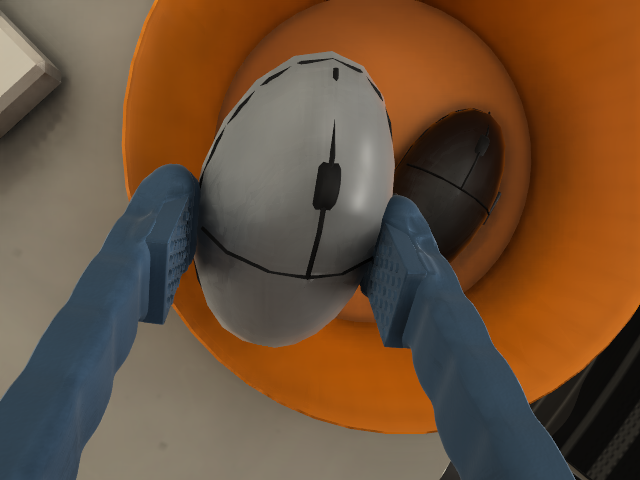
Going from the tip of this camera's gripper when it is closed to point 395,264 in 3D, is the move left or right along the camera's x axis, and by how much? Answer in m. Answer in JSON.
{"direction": "right", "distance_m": 0.032}

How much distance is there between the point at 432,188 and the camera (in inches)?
12.07

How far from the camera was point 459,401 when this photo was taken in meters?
0.12

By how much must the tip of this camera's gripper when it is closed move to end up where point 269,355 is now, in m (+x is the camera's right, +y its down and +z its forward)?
(-0.013, 0.059, 0.095)

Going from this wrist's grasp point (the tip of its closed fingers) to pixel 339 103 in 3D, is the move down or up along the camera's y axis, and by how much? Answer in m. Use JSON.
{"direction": "up", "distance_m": 0.031}

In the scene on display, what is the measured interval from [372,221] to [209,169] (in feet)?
0.16

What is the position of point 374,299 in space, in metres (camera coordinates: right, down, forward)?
(0.016, 0.017, 0.165)

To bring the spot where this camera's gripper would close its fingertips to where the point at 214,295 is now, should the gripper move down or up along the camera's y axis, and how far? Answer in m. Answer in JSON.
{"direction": "down", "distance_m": 0.021}

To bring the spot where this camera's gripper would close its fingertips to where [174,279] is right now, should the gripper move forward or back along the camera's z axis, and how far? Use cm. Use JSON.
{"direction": "back", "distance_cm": 2.4}

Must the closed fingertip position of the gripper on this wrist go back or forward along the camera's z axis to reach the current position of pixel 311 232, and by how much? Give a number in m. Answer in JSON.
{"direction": "back", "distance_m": 0.026}

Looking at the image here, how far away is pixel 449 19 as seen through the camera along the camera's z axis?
0.34m

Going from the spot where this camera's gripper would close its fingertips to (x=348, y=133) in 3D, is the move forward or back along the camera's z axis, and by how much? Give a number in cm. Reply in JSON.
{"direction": "back", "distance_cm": 3.2}

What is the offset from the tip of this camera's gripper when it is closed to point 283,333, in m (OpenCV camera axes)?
(0.000, 0.033, 0.006)

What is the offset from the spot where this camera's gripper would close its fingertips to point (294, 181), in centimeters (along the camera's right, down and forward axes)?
(0.5, -1.2, -3.2)

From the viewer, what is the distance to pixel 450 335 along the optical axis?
0.416 feet

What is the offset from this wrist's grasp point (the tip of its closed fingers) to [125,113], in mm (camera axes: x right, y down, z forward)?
(-68, -49, 54)

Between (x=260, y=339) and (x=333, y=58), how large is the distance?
9.3 centimetres

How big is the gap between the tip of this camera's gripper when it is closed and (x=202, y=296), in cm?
9.9

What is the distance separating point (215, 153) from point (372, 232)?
0.05 metres

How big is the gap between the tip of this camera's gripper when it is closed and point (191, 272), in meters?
0.10
